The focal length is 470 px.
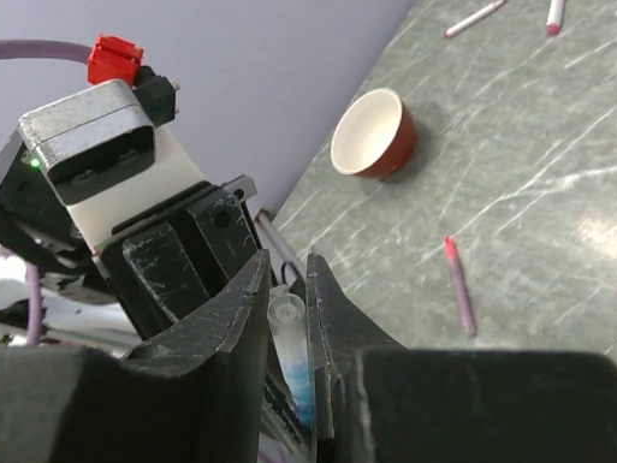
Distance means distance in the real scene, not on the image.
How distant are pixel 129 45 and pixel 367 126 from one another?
0.464 meters

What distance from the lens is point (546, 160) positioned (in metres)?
0.452

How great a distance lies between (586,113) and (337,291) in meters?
0.432

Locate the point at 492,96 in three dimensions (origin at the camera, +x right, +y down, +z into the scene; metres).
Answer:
(0.209, -0.153, 0.530)

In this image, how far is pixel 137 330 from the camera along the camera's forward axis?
0.707 ft

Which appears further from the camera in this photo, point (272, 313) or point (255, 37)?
point (255, 37)

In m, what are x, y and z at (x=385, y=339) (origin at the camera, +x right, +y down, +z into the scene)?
(0.014, 0.019, 0.084)

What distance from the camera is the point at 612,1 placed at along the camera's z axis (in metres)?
0.457

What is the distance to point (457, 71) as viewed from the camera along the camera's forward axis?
0.587 m

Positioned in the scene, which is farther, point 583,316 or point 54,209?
point 583,316

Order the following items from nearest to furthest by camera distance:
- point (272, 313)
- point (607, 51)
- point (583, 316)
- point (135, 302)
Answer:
1. point (272, 313)
2. point (135, 302)
3. point (583, 316)
4. point (607, 51)

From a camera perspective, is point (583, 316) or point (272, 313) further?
point (583, 316)

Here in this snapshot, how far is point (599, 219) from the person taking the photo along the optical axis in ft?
1.301

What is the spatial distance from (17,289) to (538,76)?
21.58 inches

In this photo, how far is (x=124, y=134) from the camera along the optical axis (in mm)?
169

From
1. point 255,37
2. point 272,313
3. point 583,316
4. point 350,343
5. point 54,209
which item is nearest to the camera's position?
point 350,343

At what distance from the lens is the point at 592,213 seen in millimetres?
403

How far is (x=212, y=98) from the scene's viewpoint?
687 mm

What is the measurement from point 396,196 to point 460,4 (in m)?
0.287

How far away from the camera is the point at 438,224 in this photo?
52.5 centimetres

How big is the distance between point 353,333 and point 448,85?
56.9 cm

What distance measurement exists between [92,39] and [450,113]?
467mm

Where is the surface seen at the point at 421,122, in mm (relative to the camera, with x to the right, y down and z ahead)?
(146, -141, 604)
